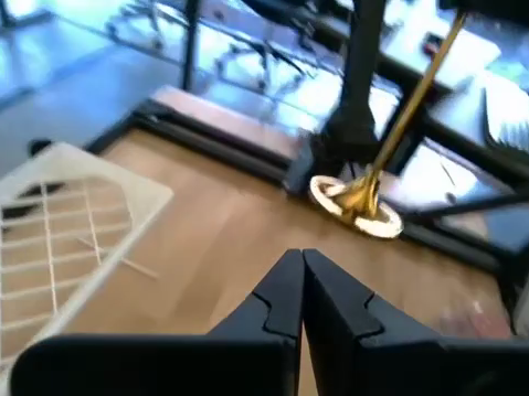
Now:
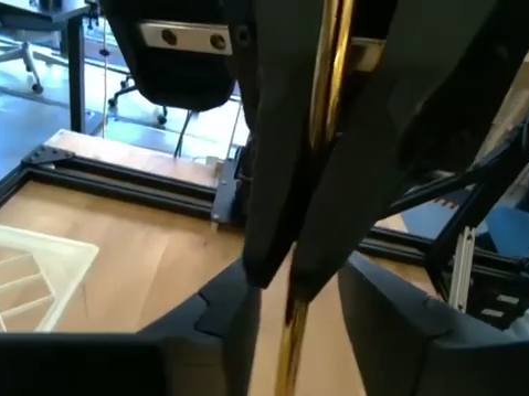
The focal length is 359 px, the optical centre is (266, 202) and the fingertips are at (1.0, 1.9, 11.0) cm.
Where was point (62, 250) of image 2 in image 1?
[145, 189]
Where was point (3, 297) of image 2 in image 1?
[98, 216]
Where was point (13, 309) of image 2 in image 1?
[103, 227]
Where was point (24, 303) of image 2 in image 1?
[111, 224]
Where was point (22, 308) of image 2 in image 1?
[109, 228]
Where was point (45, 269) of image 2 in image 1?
[130, 201]
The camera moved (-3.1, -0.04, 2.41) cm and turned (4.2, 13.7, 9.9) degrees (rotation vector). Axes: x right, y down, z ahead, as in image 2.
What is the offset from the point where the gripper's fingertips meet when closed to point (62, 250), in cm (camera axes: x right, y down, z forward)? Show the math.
Same point in image 1: (145, 189)
Lens distortion: small, but the point shifts too little to triangulate reliably
Depth by eye ≈ 30.0 cm
Right of the camera ≈ -17.2 cm
Down from the camera ≈ 4.1 cm
From the fingertips = (right, down, depth) − fingertips = (-17.2, 4.1, 30.0) − (1.0, 1.9, 11.0) = (-18.2, 2.2, 19.0) cm
Between the fingers? no
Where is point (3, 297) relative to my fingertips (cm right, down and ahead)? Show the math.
Same point in image 1: (98, 216)
Lens distortion: small, but the point shifts too little to triangulate reliably
Depth by eye ≈ 26.2 cm
Right of the camera ≈ -19.4 cm
Down from the camera ≈ 7.1 cm
From the fingertips = (right, down, depth) − fingertips = (-19.4, 7.1, 26.2) − (1.0, 1.9, 11.0) = (-20.4, 5.2, 15.2) cm
Between the fingers? no
